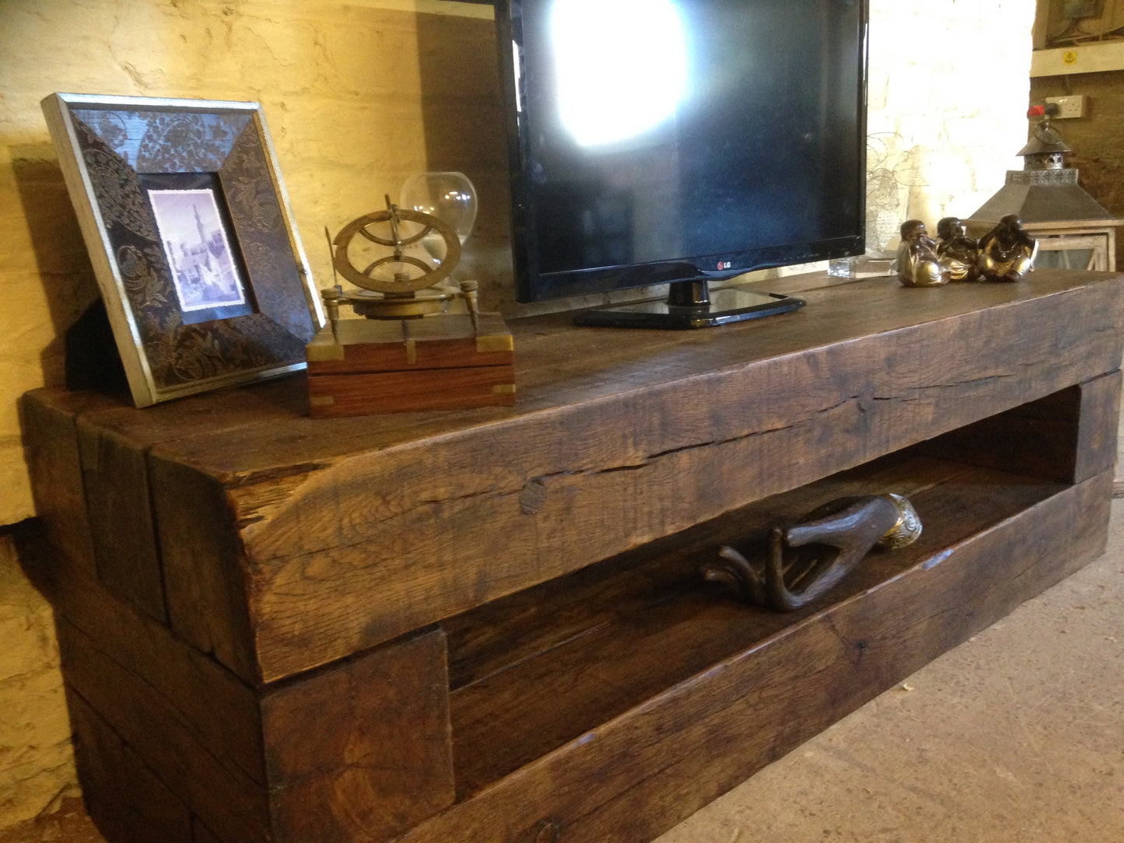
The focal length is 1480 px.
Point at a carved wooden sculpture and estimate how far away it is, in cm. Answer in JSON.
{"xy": [816, 550], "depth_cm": 164.1}
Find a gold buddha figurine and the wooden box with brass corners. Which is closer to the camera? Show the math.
Gold buddha figurine: pixel (919, 257), depth ≈ 190.7 cm
Wooden box with brass corners: pixel (411, 365), depth ≈ 125.1 cm
Comparison: 125.1 < 190.7
Closer: wooden box with brass corners
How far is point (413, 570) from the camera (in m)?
1.198
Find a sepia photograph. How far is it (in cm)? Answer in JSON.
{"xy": [197, 249], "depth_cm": 139.9}
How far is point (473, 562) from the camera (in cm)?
123.1
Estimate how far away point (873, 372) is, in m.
1.541
